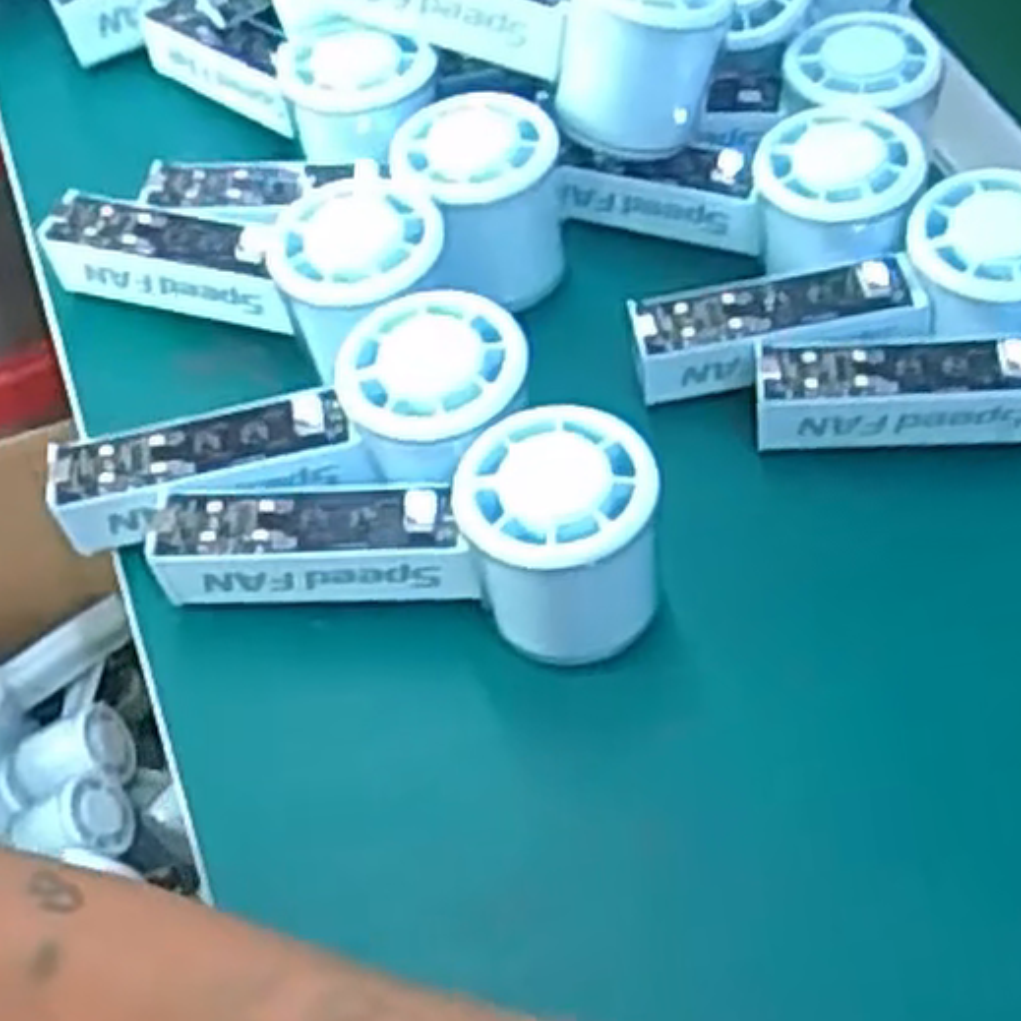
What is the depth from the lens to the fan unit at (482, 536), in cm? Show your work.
Edges: (144, 542), (657, 542)
Actual size across the line of sight: about 15.6 cm
Apparent size = 657 - 144 = 513 px
Focal length: about 1440 px
Depth = focal length * actual size / apparent size = 1440 * 15.6 / 513 = 43.8 cm
